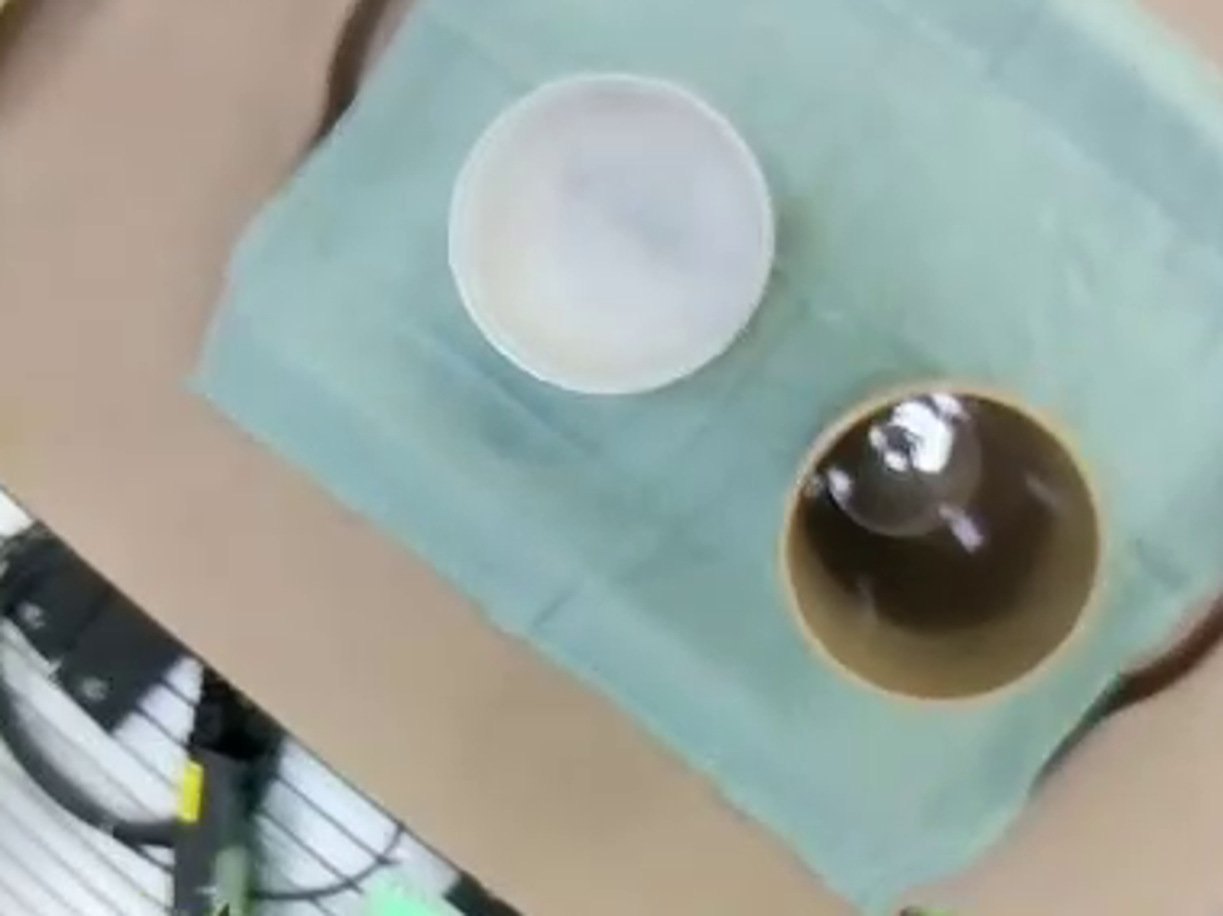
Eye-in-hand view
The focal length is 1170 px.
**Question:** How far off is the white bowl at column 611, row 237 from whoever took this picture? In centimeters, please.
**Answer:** Depth: 42.8 cm.

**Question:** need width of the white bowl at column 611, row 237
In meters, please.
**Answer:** Roughly 0.114 m.

